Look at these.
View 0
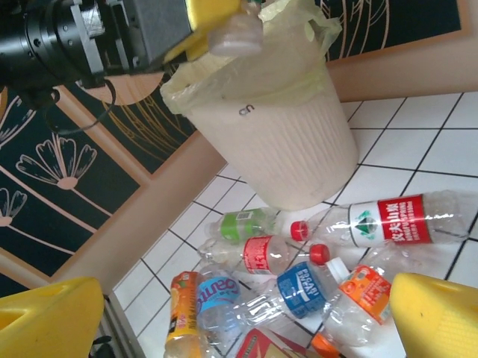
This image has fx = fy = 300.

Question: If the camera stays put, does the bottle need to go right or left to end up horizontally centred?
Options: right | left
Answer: left

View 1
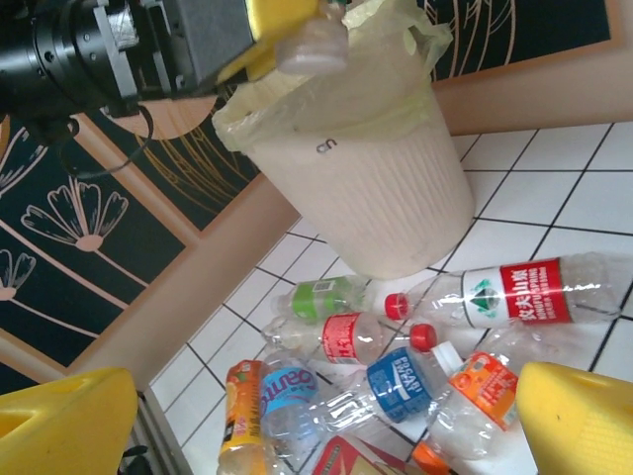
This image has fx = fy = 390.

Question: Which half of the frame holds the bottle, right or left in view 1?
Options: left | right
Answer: right

